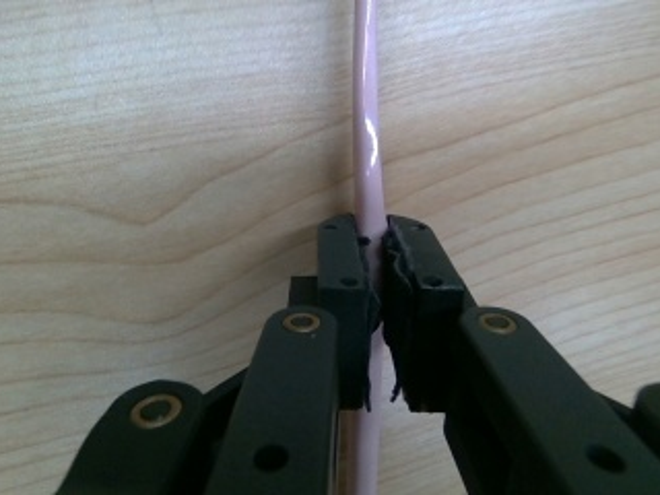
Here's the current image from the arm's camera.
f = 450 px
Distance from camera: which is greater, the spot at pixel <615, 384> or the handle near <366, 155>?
The spot at pixel <615, 384>.
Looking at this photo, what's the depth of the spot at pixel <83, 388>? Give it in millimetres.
Approx. 107 mm.
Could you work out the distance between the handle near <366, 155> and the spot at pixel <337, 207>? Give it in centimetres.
Approx. 1.4 cm.
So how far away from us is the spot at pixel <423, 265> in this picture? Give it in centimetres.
Approx. 8.1 cm.
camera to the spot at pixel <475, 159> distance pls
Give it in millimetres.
Approx. 113 mm.
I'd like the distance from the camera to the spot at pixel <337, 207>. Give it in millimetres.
Approx. 108 mm.
